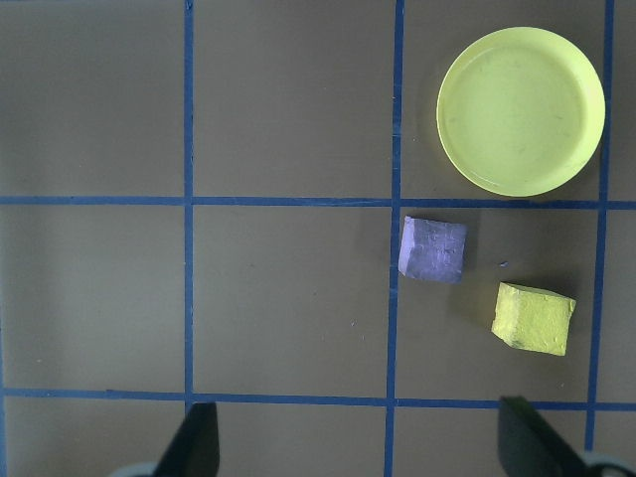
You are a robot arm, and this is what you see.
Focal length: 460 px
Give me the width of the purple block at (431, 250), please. 6.5cm
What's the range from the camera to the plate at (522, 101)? 52.2cm
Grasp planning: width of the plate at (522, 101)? 18.3cm
